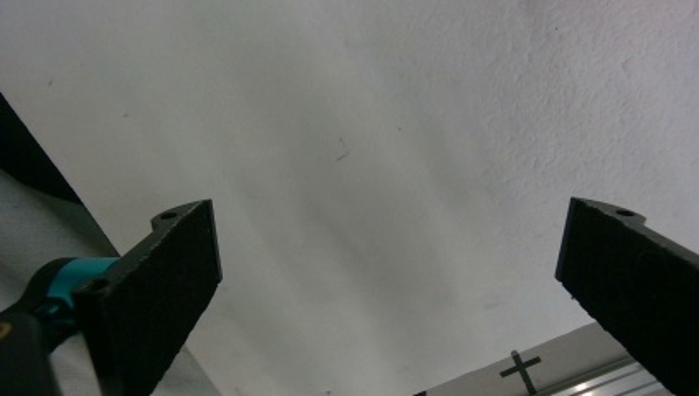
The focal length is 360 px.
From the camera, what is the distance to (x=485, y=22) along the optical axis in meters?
0.12

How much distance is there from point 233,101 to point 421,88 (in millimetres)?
66

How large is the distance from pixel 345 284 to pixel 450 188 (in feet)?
0.18

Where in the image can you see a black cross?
[520, 365]

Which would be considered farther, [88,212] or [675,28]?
[88,212]

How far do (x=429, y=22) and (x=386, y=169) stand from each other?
0.05 meters

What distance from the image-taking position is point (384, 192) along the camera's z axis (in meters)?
0.13

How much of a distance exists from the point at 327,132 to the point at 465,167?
0.05 m

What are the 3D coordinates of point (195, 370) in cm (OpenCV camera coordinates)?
(-6.6, 7.4, 15.3)

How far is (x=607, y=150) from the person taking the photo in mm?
127

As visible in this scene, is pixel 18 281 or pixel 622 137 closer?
pixel 622 137

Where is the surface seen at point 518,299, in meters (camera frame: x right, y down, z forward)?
(0.067, 0.040, 0.141)

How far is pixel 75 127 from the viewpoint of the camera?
0.13 meters

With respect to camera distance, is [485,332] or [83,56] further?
[485,332]

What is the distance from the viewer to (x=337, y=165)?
0.13 meters

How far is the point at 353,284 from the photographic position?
0.14 metres

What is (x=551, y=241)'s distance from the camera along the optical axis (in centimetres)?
13.5

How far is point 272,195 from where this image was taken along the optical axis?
134 mm
